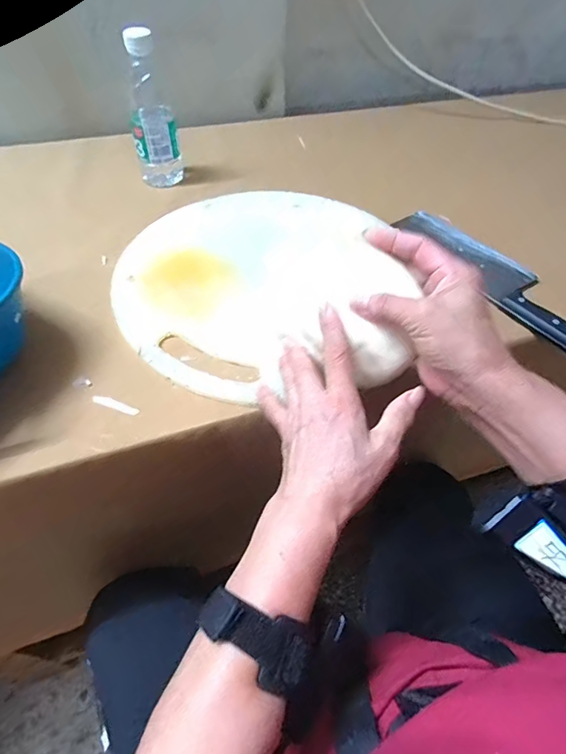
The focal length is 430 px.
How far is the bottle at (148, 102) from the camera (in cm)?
56.3
